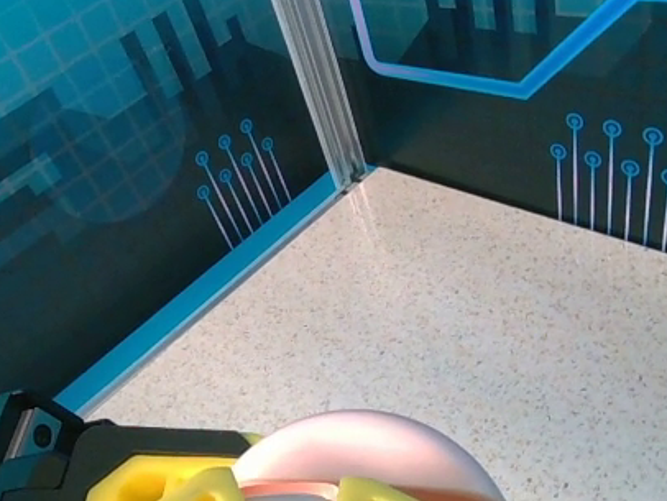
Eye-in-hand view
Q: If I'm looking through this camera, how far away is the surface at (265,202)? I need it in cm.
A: 87.4 centimetres.
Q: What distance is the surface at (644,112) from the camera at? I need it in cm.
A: 58.3 centimetres.
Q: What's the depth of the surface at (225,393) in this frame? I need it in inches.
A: 25.9 inches.
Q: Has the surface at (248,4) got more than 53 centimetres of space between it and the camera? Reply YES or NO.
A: YES.
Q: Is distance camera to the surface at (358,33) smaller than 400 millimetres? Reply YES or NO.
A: NO.
